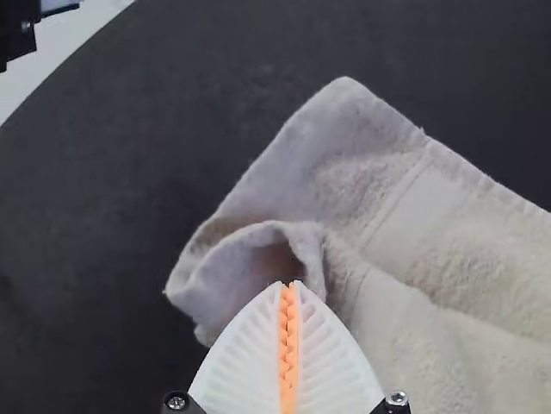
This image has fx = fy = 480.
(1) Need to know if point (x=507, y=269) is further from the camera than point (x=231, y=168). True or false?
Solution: false
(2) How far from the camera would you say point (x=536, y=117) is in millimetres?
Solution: From where the picture was taken, point (x=536, y=117) is about 261mm away.
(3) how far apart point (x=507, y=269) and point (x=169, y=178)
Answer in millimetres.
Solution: Point (x=507, y=269) and point (x=169, y=178) sit about 224mm from each other.
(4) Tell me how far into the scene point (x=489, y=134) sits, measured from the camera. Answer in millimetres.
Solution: The camera is separated from point (x=489, y=134) by 265mm.
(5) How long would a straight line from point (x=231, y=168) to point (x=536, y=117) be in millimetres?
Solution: Straight-line distance, point (x=231, y=168) to point (x=536, y=117): 207mm.
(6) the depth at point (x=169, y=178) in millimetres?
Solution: The distance from the camera to point (x=169, y=178) comes out to 316mm.
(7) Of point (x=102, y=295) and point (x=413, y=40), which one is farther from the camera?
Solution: Of point (x=413, y=40) and point (x=102, y=295), the one farther from the camera is point (x=413, y=40).
